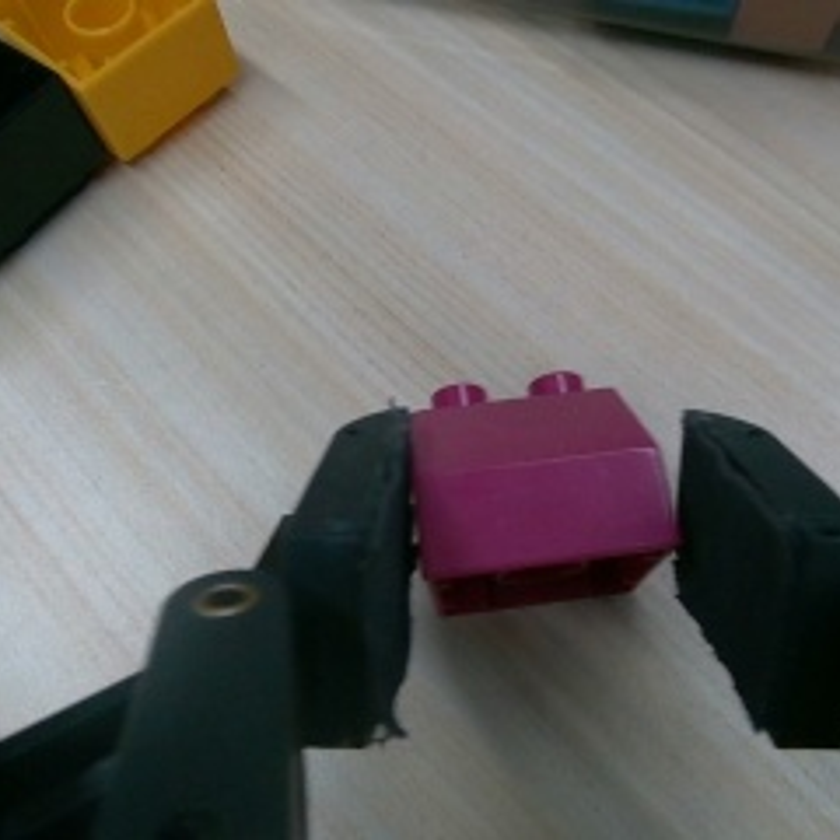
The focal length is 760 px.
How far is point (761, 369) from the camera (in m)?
0.136
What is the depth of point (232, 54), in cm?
15.3
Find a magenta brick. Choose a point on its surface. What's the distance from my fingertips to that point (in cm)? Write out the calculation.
Where the fingertips would meet: pixel (541, 464), depth ≈ 11.2 cm
Magenta brick: pixel (540, 488), depth ≈ 8.5 cm
Forward = object depth - fingertip depth = 8.5 - 11.2 = -2.7 cm
Right of the fingertips ≈ -0.2 cm
Down from the fingertips ≈ 0.1 cm
Distance = √(forward² + right² + down²) = √((-2.7)² + (-0.2)² + 0.1²) = 2.7 cm
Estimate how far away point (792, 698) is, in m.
0.073
